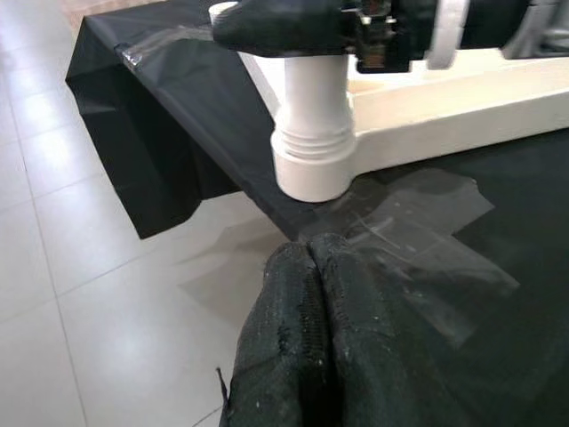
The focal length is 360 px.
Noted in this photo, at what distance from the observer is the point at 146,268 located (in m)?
0.938

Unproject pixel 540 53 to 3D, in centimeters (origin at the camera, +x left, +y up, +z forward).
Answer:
(-11.9, 8.0, 16.8)

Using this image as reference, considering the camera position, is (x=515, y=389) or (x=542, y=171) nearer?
(x=515, y=389)

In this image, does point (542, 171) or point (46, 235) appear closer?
point (542, 171)

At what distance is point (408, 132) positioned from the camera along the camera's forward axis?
260 millimetres

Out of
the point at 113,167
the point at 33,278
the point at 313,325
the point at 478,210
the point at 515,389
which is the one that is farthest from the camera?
the point at 33,278

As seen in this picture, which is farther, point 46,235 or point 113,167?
point 46,235

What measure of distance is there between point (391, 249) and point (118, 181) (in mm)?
643

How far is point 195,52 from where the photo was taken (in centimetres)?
43.0

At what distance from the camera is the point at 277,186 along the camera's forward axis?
0.915 feet

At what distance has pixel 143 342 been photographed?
0.821m

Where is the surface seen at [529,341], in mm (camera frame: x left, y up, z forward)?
(-131, -66, 196)

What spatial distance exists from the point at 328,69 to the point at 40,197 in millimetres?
1261

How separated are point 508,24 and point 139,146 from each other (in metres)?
0.632

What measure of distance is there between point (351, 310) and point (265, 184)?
0.723ft

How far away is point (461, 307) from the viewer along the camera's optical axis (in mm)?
209

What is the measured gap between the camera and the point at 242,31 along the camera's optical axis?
0.177m

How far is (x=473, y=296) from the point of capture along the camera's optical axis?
0.213 metres

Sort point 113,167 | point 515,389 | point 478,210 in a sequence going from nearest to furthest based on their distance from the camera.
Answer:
point 515,389
point 478,210
point 113,167

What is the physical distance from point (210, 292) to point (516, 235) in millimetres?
754

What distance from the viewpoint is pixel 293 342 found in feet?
0.197

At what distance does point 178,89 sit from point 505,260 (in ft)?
1.098

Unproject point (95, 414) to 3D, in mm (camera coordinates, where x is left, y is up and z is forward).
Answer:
(407, -403, 739)
